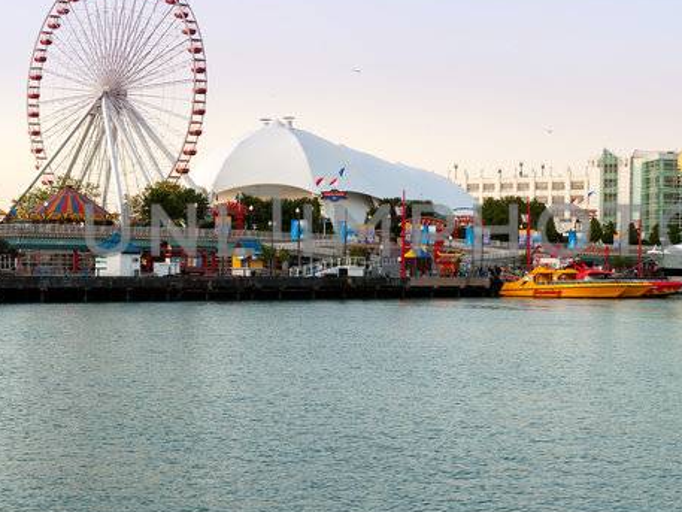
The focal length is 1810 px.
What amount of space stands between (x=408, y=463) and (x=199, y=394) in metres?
14.0

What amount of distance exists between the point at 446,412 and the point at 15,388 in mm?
12523

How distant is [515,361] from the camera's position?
5885cm

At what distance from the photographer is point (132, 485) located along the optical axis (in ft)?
101

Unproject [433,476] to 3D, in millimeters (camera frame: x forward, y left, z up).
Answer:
(31520, -1619, -3849)

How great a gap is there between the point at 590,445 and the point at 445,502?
8033mm

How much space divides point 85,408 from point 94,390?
460 cm

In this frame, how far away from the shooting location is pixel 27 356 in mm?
60035

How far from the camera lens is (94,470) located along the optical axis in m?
32.4

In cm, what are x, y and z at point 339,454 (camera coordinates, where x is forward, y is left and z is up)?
(3452, 2, -378)

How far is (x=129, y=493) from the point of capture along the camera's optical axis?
2991 centimetres

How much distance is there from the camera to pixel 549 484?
101 feet

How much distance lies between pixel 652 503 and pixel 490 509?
276 cm

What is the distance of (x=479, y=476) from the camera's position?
31546 millimetres

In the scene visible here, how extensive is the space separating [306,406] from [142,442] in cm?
753

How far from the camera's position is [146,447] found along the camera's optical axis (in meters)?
35.8

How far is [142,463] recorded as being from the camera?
110ft

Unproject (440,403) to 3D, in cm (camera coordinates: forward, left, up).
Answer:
(4417, -245, -361)
